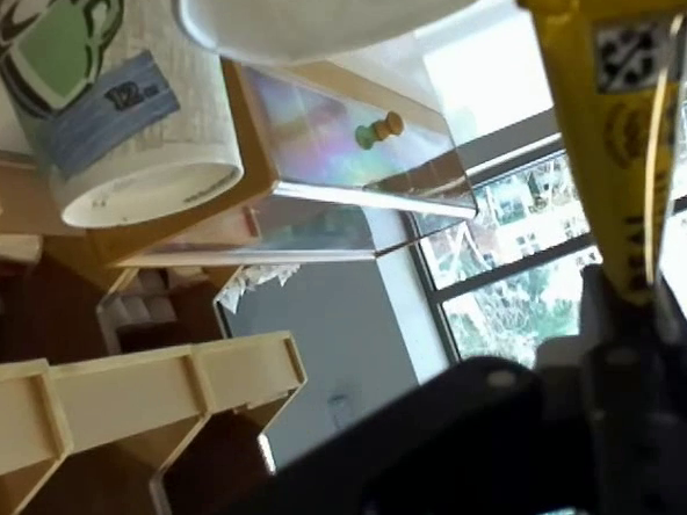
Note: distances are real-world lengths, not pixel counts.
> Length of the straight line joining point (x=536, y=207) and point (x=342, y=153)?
254.2 cm
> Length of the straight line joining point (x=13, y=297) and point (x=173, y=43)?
36.1 cm
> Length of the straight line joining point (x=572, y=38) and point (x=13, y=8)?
19.7 cm
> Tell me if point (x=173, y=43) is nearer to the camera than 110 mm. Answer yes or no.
No
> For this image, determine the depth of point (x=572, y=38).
11.4 cm
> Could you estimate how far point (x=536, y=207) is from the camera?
292.5 cm
